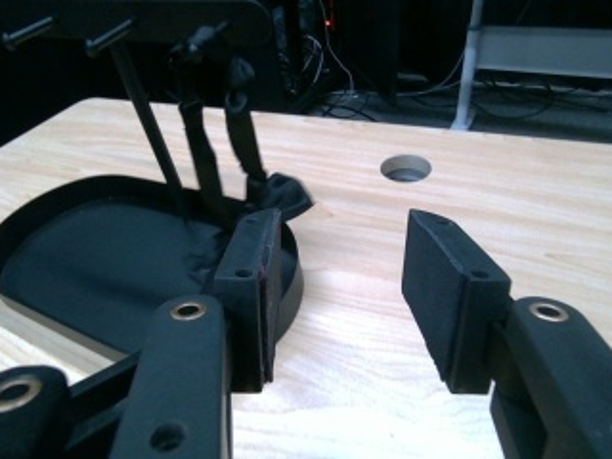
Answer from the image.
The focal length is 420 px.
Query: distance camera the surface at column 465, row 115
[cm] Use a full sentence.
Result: In this image, the depth of the surface at column 465, row 115 is roughly 158.4 cm.
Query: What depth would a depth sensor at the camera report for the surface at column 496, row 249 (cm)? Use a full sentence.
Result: Along the camera's viewing axis, the surface at column 496, row 249 is 31.9 cm out.
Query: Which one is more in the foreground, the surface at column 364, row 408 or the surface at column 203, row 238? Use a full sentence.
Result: The nearer to the camera, of the surface at column 364, row 408 and the surface at column 203, row 238, is the surface at column 364, row 408.
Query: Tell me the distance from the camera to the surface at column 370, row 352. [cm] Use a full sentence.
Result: Seen from the camera, the surface at column 370, row 352 lies at a depth of 26.7 cm.
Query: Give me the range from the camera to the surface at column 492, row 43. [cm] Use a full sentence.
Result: Along the camera's viewing axis, the surface at column 492, row 43 is 142.8 cm out.
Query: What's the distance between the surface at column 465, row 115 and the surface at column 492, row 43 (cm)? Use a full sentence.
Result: Between the surface at column 465, row 115 and the surface at column 492, row 43, the distance is 26.5 cm.
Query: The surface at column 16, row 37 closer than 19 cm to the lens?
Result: no
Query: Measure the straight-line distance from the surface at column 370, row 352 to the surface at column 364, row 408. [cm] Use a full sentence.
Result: The straight-line distance between the surface at column 370, row 352 and the surface at column 364, row 408 is 3.7 cm.
